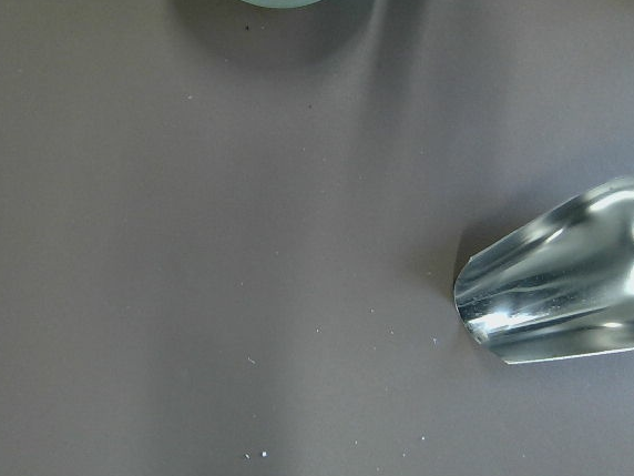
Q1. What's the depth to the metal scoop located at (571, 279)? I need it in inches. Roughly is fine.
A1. 12 in

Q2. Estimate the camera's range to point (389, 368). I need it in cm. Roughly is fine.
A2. 33 cm

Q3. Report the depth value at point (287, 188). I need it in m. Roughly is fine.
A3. 0.33 m

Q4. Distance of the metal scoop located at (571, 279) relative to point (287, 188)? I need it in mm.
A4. 178 mm

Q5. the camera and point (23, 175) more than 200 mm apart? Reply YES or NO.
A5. YES

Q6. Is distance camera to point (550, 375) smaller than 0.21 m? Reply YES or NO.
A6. NO

